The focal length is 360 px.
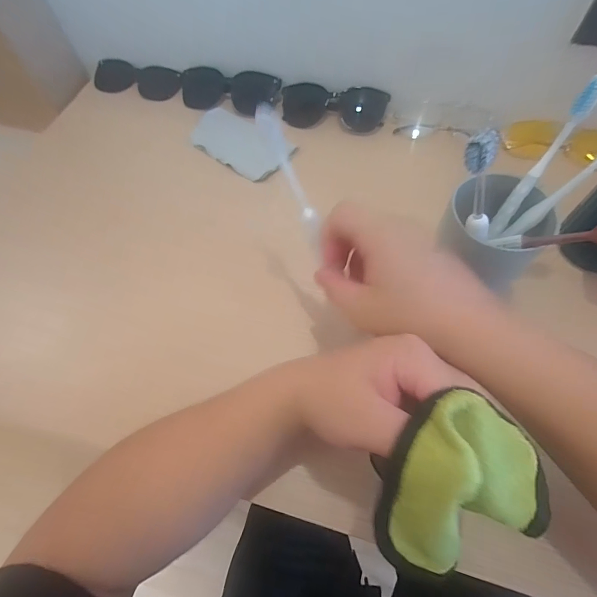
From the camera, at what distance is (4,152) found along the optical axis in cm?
43.3

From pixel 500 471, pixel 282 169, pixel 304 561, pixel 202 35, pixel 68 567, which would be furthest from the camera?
pixel 202 35

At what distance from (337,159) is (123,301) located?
2.033 ft

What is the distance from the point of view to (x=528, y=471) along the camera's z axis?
16.5cm

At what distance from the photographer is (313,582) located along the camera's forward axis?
48.0 cm

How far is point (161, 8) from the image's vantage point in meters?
0.549

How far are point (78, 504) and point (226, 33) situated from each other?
2.249 ft

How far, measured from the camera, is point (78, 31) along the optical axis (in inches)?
20.12

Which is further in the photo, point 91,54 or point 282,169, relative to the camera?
point 91,54

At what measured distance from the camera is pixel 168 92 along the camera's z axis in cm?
51.2

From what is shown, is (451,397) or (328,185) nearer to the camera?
(451,397)

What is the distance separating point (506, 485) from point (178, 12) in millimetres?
723

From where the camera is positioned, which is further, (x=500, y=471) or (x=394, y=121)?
(x=394, y=121)

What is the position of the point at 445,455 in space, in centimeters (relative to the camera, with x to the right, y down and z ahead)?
(6.2, 6.6, 15.1)

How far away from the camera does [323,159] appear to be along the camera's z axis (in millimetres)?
455

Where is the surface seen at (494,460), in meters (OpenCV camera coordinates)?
(0.088, 0.073, 0.160)

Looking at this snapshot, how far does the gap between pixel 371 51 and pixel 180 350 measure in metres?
0.852

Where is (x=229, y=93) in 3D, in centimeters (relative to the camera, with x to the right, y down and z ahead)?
(-9.4, -27.9, 48.6)

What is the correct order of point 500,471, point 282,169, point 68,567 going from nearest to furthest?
1. point 500,471
2. point 68,567
3. point 282,169

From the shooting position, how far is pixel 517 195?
0.979ft

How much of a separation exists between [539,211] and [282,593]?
0.537 metres

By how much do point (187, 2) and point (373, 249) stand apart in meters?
0.582

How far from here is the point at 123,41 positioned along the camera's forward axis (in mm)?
554
